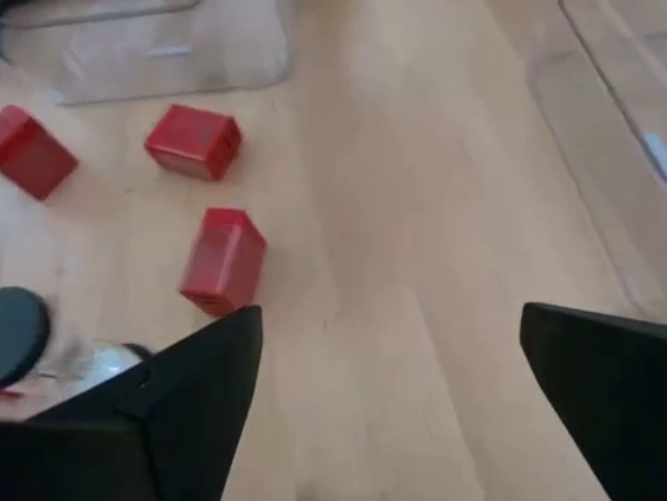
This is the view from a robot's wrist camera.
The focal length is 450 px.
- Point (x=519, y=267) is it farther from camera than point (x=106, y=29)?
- No.
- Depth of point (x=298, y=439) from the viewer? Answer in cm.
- 25.3 cm.
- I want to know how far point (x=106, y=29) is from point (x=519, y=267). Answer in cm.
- 45.2 cm.
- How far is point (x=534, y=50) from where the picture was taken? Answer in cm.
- 35.8 cm.
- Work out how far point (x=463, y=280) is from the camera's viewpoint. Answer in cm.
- 27.9 cm.
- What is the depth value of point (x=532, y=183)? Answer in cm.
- 30.3 cm.
